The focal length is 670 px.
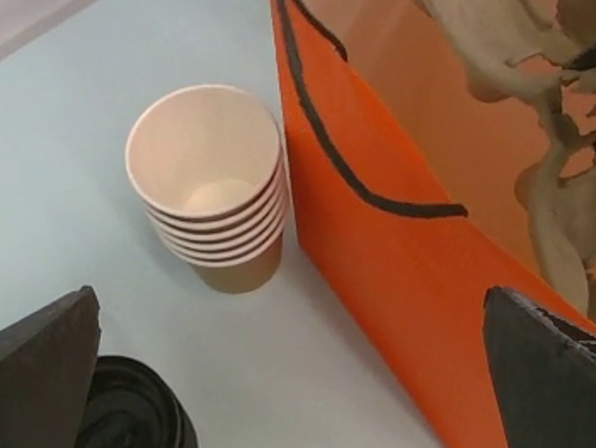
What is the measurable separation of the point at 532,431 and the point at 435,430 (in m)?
0.338

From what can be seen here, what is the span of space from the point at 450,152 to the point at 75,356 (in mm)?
161

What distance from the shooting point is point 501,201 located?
233mm

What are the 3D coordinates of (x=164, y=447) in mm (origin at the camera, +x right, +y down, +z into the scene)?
(-74, 124, 367)

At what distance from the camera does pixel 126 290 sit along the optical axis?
0.499 metres

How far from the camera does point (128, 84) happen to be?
1.936 ft

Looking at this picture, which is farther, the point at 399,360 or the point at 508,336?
the point at 399,360

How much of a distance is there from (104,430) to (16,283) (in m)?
0.175

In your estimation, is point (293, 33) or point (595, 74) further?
point (293, 33)

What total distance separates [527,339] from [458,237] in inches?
5.02

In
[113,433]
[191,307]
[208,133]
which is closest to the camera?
[113,433]

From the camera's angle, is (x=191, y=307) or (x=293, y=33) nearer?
(x=293, y=33)

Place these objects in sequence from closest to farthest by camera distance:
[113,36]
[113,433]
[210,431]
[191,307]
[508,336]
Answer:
1. [508,336]
2. [113,433]
3. [210,431]
4. [191,307]
5. [113,36]

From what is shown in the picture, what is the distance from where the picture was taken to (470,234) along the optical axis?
237mm

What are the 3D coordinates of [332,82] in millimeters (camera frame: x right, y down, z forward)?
(14, -58, 273)

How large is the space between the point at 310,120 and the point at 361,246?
3.23 inches

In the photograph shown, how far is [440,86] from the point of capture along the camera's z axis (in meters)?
0.258

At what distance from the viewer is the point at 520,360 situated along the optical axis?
0.412 ft

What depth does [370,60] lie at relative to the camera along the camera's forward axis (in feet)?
0.877

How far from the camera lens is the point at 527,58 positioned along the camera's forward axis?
27.6cm

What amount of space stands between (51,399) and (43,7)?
1.972ft

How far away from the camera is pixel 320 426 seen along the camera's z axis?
0.447 metres

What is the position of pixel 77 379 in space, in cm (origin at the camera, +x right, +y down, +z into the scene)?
(-4.5, 3.2, 13.6)
